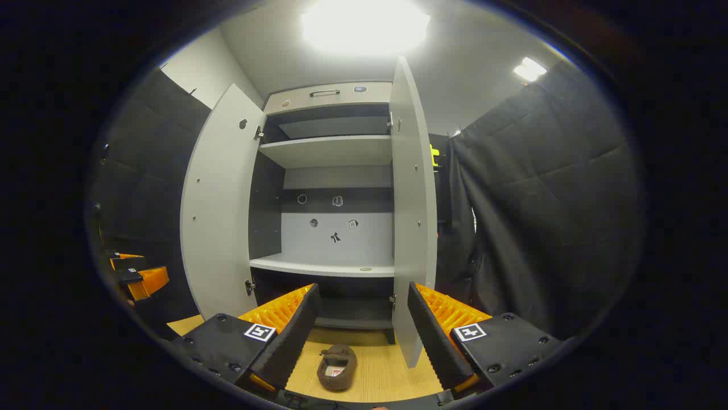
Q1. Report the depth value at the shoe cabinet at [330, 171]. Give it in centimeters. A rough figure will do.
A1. 78 centimeters

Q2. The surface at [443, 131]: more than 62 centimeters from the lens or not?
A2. Yep

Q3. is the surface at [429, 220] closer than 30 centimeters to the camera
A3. Yep

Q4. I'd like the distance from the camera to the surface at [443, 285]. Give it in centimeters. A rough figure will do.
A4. 108 centimeters

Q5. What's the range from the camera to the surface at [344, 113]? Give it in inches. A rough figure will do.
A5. 24 inches

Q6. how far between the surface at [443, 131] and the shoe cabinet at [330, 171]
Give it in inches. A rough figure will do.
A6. 48 inches

